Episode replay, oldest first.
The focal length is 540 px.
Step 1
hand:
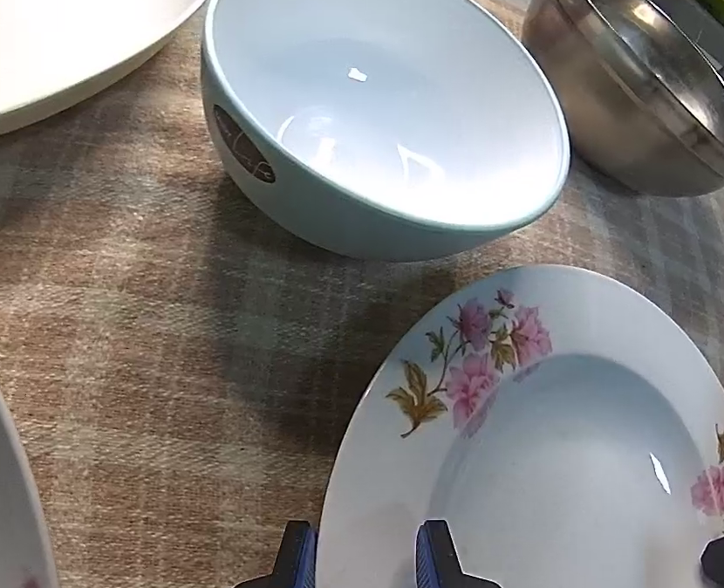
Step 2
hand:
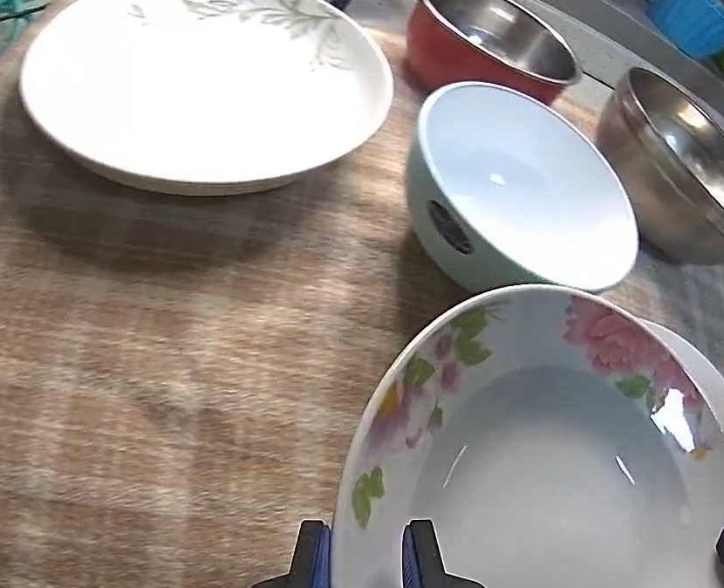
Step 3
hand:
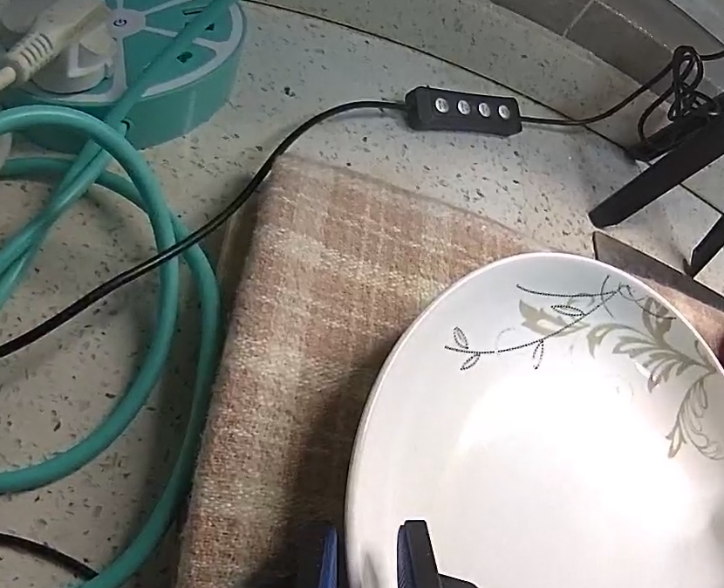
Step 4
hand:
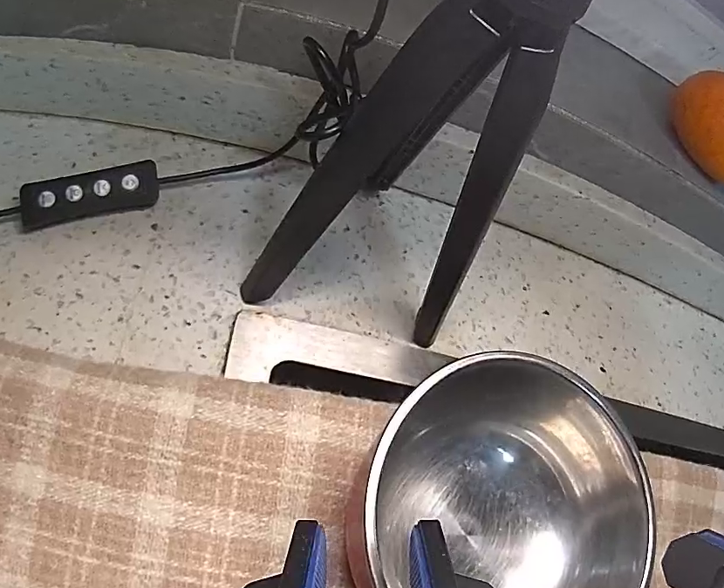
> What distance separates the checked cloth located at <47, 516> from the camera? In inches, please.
Approximately 5.9 in.
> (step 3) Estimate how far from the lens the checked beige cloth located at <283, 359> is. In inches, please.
That's 5.9 in.
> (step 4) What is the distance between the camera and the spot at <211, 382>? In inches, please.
That's 7.7 in.
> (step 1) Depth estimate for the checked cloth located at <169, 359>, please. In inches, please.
Depth: 5.6 in.
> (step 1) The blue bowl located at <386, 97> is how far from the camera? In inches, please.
It's 6.8 in away.
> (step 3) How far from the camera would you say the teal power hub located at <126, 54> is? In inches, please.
Roughly 7.7 in.
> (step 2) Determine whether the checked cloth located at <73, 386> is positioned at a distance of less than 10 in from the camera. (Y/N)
Y
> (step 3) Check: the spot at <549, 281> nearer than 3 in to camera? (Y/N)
N
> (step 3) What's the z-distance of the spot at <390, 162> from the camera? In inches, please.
Around 9.9 in.
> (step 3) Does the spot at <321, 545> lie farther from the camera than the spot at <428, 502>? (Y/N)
N
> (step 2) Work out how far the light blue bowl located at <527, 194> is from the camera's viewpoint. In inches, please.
Approximately 9.8 in.
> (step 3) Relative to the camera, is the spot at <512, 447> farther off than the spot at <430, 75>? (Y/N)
N
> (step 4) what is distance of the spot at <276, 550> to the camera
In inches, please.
6.7 in from the camera.
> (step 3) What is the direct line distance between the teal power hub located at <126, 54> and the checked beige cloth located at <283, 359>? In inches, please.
Around 6.0 in.
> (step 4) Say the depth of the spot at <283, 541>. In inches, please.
Close to 6.8 in.
